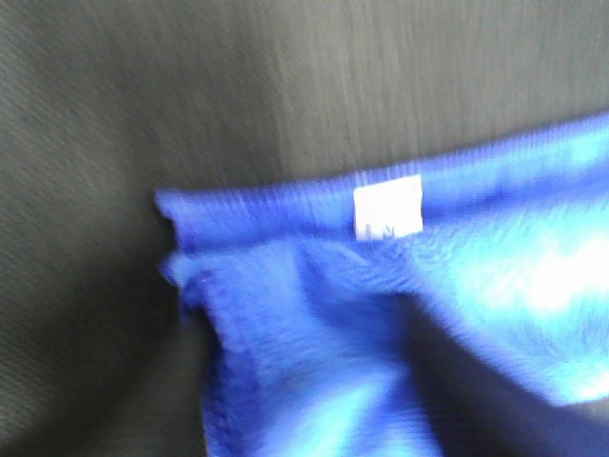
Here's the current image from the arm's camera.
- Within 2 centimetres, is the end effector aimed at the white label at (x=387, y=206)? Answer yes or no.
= no
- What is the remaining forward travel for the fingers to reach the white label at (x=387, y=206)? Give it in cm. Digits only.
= 3.7
